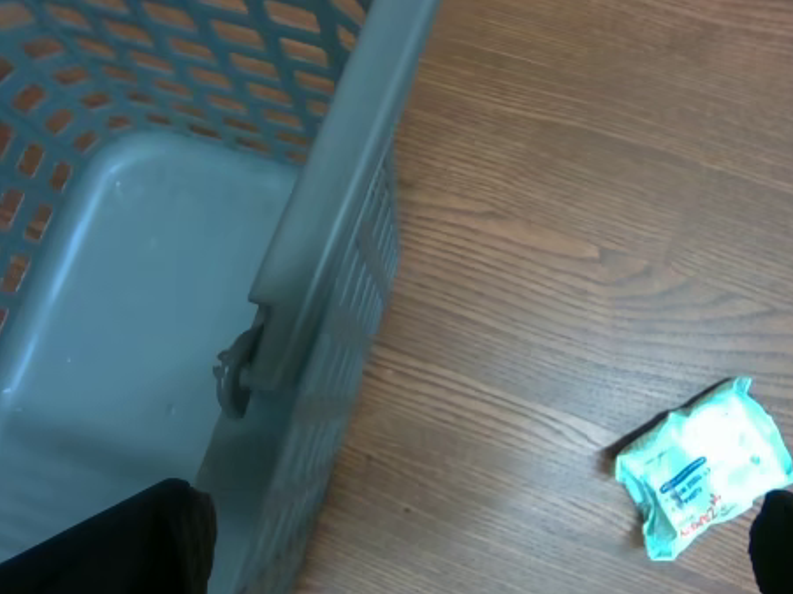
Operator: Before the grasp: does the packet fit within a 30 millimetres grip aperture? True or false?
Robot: false
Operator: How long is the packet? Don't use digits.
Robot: one hundred four millimetres
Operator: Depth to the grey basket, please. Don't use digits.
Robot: three hundred eighty-five millimetres
